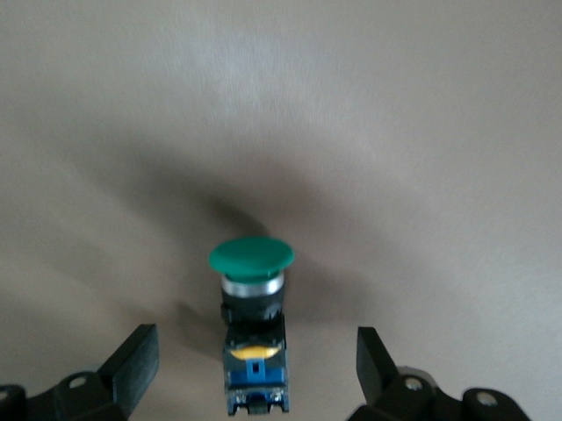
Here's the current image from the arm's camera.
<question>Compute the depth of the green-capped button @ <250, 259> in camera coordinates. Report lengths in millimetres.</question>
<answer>about 151 millimetres</answer>
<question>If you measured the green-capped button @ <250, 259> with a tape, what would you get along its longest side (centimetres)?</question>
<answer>about 3.7 centimetres</answer>
